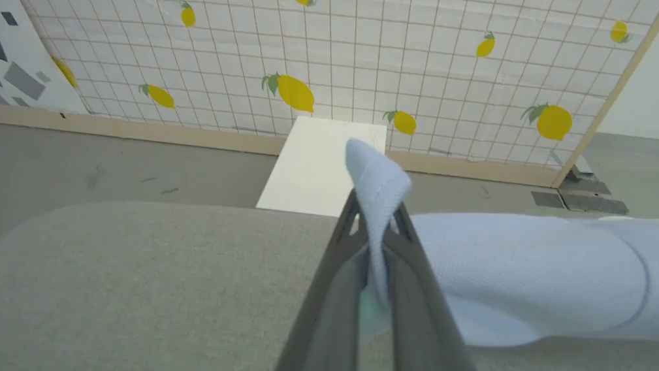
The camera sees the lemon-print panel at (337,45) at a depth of 63 cm.
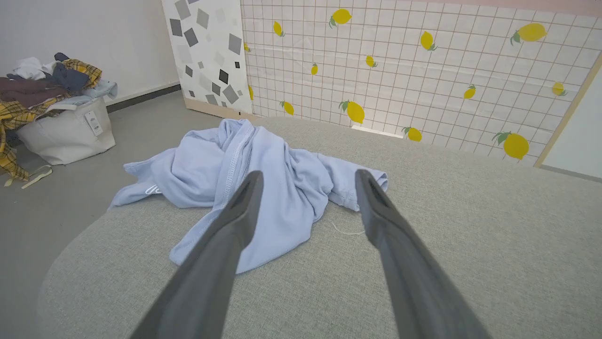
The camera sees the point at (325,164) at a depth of 32 cm.
